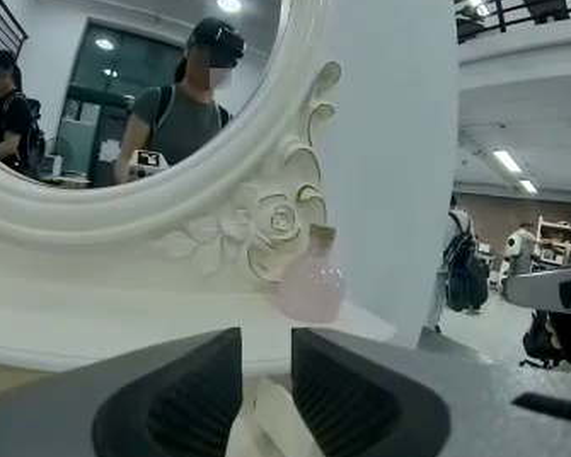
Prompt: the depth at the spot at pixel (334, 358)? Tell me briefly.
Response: 7.7 centimetres or so.

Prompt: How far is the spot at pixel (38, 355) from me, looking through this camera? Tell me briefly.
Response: It's roughly 11.6 centimetres from the lens.

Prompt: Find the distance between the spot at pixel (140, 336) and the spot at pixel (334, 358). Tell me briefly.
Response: ~16.9 centimetres

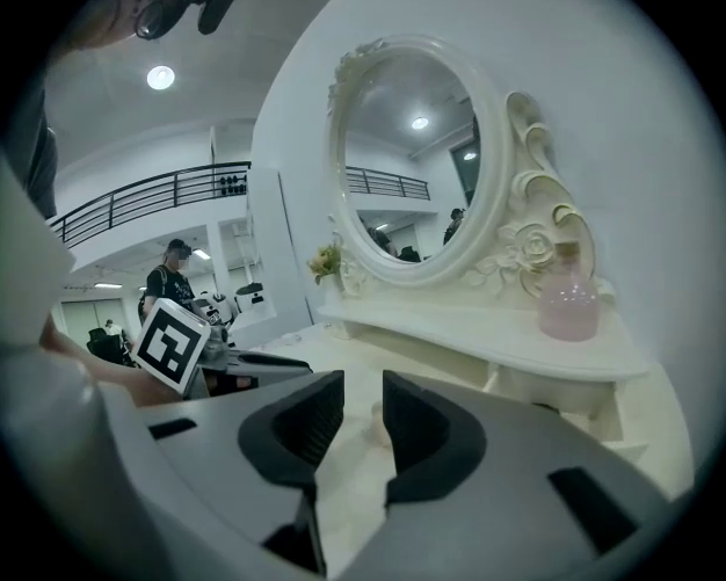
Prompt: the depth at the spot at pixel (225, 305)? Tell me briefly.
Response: 209.0 centimetres or so.

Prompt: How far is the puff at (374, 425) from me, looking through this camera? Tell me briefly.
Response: It's roughly 17.9 centimetres from the lens.

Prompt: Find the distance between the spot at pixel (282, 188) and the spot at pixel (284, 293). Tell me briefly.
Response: ~82.1 centimetres

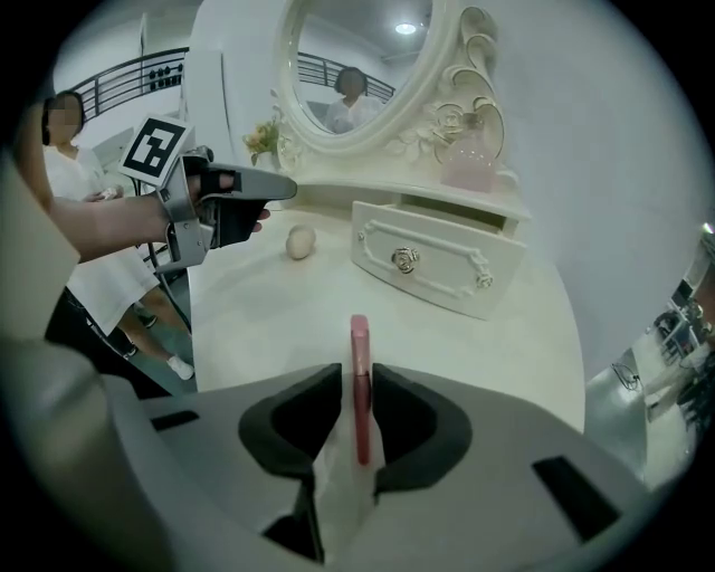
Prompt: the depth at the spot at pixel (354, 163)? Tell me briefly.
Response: 35.4 centimetres or so.

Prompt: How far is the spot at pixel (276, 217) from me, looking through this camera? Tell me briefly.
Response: It's roughly 42.8 centimetres from the lens.

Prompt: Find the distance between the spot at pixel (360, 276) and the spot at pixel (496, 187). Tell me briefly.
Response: ~26.1 centimetres

